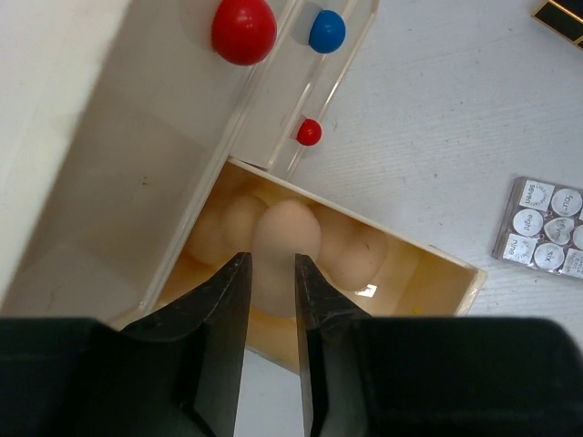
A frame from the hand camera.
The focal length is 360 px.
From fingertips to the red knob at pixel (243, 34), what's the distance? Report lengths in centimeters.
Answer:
8.6
